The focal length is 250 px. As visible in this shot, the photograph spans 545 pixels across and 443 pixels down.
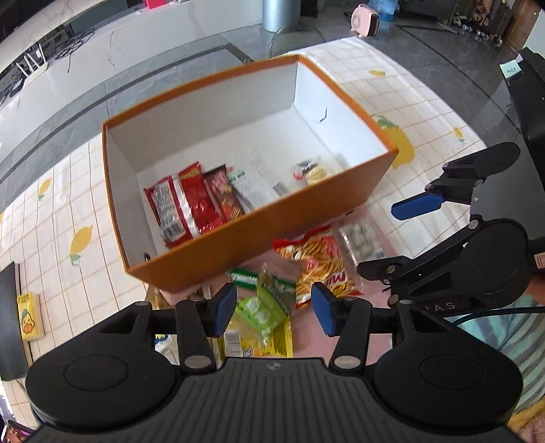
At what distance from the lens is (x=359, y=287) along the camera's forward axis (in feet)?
0.94

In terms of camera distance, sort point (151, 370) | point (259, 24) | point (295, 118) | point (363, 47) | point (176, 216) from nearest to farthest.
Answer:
point (151, 370)
point (176, 216)
point (295, 118)
point (363, 47)
point (259, 24)

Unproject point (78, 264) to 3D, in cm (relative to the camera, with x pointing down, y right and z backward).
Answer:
(5.5, -28.9, -29.0)

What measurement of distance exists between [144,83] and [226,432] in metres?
1.44

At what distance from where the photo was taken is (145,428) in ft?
0.11

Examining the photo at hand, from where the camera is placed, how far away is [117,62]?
104.0 cm

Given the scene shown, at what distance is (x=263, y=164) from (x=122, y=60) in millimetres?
1426

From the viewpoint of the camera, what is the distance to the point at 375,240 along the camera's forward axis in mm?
303

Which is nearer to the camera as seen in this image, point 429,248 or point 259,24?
point 429,248

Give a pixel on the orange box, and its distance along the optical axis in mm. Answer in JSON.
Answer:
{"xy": [273, 218], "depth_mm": 228}

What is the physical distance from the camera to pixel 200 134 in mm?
360

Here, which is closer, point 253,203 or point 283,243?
point 283,243

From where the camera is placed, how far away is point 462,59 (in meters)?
1.47

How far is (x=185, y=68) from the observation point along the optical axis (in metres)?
1.09

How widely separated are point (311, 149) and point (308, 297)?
0.734ft

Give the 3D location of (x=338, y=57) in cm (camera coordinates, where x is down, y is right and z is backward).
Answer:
(-40.2, 15.1, -49.3)

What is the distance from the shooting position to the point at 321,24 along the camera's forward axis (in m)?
1.38

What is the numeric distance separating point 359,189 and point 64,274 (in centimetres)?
43.0
